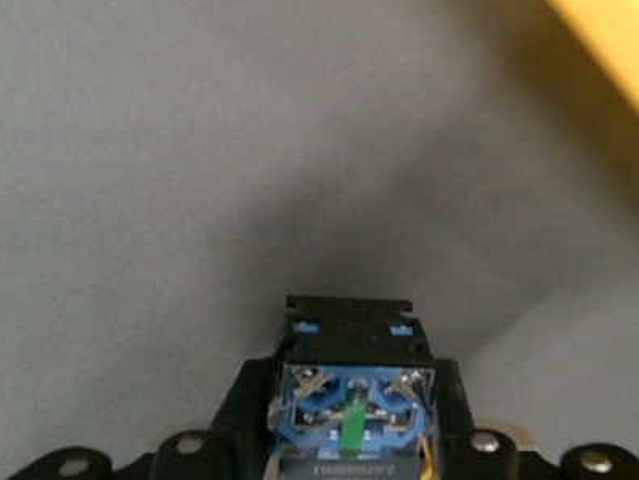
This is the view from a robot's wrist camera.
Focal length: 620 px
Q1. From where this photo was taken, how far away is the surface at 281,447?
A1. 13.9 cm

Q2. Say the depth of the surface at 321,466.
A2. 14.0 cm

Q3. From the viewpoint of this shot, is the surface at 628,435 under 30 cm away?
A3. yep

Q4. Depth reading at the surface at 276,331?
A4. 17.4 cm

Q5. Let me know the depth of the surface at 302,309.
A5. 15.5 cm

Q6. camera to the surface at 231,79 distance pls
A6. 14.4 cm

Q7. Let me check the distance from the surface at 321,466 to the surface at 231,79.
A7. 8.9 cm

